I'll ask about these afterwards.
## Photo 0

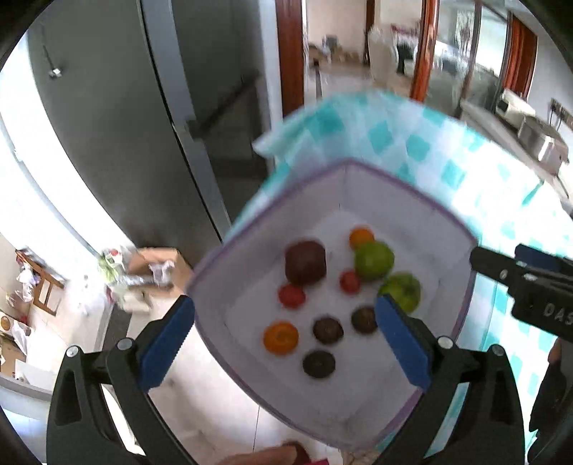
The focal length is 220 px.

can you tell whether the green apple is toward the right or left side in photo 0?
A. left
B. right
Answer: B.
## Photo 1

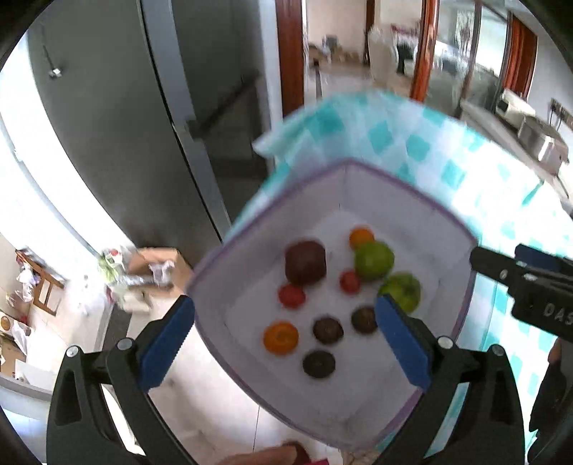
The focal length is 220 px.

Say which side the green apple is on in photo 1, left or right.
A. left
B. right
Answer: B.
